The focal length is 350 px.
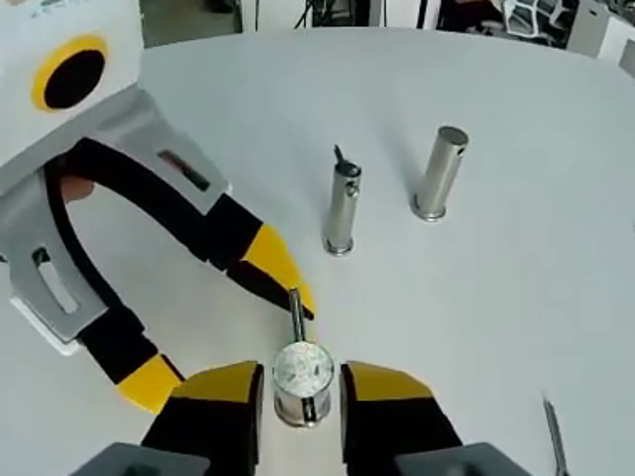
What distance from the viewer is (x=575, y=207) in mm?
254

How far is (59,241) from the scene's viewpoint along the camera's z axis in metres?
0.100

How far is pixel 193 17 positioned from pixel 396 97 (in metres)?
3.311

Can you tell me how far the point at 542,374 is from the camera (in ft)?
0.550

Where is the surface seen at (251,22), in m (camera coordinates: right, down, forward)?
(-0.360, -1.241, 1.741)

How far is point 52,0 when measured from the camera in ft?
0.183

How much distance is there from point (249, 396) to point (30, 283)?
0.272 ft

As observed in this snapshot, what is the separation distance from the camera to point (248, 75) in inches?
14.12

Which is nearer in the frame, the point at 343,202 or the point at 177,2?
the point at 343,202

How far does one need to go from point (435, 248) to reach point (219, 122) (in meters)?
0.213

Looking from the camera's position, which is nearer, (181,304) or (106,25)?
(106,25)

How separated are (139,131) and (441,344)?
185 millimetres

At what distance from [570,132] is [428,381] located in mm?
357

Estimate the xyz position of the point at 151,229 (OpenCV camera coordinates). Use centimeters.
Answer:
(-11.2, -0.4, 22.0)

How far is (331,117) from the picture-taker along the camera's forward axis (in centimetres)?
30.9

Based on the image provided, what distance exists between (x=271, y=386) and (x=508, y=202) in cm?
21.9

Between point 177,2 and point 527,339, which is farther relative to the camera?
point 177,2

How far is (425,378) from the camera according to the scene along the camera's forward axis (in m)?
0.170

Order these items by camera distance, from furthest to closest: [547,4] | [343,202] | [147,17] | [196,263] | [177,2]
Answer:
1. [177,2]
2. [147,17]
3. [547,4]
4. [196,263]
5. [343,202]

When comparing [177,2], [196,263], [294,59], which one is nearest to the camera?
[196,263]

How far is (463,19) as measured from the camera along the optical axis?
1777 millimetres

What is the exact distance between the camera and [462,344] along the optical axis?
0.596ft

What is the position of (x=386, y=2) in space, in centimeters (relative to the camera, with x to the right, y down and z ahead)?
(41.9, -128.7, 161.9)
